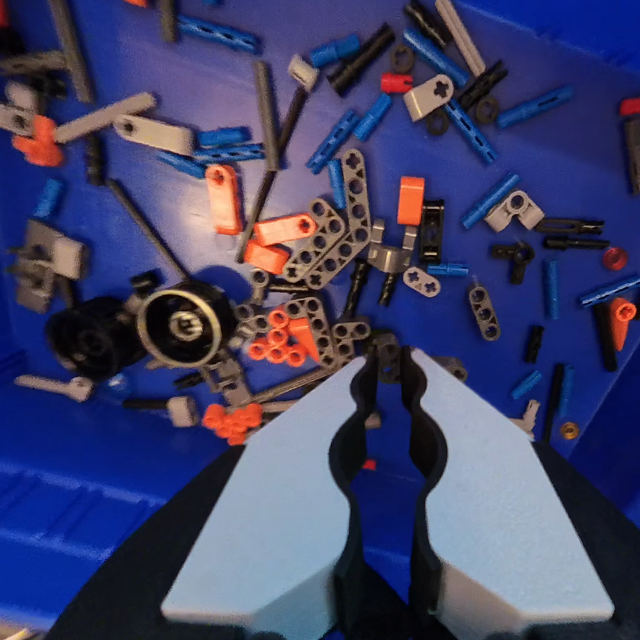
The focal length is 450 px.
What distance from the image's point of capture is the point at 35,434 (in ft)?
0.67

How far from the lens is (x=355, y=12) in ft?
0.53

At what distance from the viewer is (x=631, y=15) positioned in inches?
4.75

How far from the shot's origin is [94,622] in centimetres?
6.1

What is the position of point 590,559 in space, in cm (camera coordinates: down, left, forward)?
(3.7, -4.2, 5.8)

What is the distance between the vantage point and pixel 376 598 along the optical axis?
16.0 centimetres

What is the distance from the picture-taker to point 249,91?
17.4 centimetres

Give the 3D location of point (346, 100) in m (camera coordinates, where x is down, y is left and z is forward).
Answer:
(-0.071, -0.013, 0.169)

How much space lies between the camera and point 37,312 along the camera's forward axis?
220mm

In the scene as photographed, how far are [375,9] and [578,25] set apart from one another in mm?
61

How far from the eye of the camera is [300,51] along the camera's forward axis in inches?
6.58

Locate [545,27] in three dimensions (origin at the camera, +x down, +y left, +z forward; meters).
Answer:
(-0.085, -0.071, 0.145)

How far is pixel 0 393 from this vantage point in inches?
8.77
